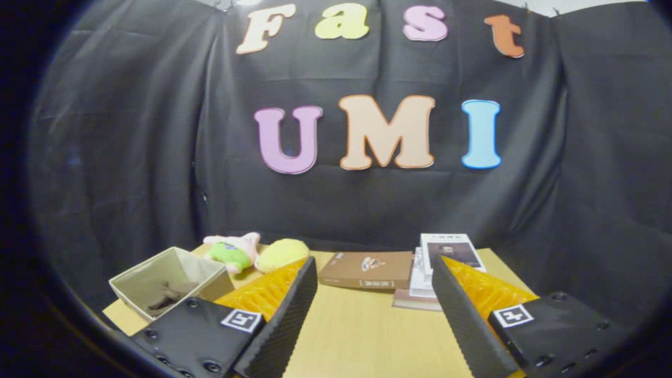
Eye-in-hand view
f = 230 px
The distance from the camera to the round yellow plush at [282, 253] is 25.5in.
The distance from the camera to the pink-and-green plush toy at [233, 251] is 26.0in.
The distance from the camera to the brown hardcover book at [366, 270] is 24.2in.
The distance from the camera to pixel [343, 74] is 31.8in.
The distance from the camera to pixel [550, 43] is 17.2in.
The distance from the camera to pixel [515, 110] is 24.4in.
